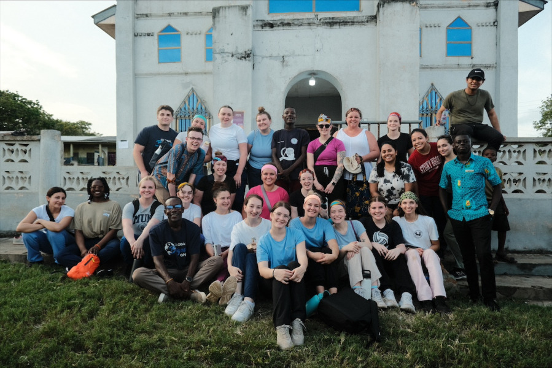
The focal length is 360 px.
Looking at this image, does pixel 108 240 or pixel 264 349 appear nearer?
pixel 264 349

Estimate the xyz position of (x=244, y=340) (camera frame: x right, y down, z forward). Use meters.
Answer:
(-0.30, 1.45, 3.31)

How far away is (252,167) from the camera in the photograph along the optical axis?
5.76 meters

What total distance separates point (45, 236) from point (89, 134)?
173 feet

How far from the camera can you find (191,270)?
434cm

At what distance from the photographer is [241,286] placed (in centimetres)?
409

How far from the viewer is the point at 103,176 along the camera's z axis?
6.77 metres

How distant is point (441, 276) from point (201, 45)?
38.8ft

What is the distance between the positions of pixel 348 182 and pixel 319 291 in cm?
186

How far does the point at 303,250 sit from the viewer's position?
392 cm

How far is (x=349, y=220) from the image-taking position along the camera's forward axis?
4.66 meters

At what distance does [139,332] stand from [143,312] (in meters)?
0.40

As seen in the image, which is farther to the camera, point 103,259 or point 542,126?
point 542,126

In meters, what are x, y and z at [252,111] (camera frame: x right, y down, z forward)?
(-0.73, -2.27, 11.13)

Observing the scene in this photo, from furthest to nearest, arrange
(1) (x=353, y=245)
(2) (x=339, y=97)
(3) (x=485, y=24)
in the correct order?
(2) (x=339, y=97) > (3) (x=485, y=24) > (1) (x=353, y=245)

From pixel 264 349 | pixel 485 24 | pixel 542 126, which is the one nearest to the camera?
pixel 264 349

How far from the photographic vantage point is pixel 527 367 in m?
3.04

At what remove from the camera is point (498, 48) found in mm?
12031

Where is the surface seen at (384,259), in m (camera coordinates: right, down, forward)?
(1.34, 0.93, 4.39)

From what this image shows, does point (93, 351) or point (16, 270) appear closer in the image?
point (93, 351)

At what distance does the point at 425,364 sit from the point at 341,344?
0.73 metres

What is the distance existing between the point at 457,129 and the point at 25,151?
794 centimetres

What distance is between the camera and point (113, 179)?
22.2 feet
